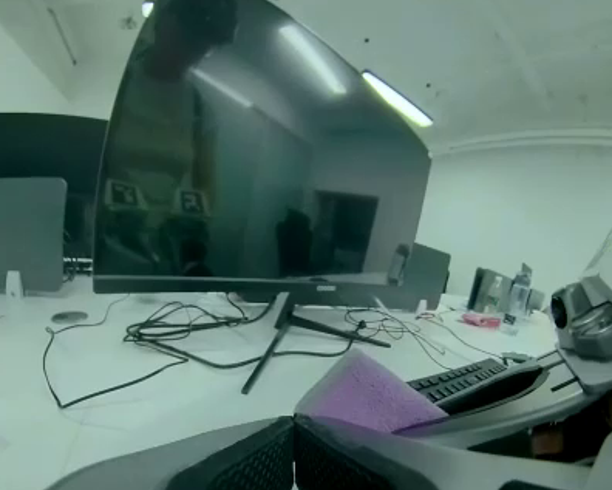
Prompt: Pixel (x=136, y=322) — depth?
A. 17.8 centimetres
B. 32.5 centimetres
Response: B

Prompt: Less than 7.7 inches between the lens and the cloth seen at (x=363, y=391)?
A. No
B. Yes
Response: B

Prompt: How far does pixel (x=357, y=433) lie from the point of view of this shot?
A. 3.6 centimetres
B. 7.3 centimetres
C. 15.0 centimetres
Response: B

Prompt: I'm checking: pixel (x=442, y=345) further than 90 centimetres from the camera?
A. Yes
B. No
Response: B

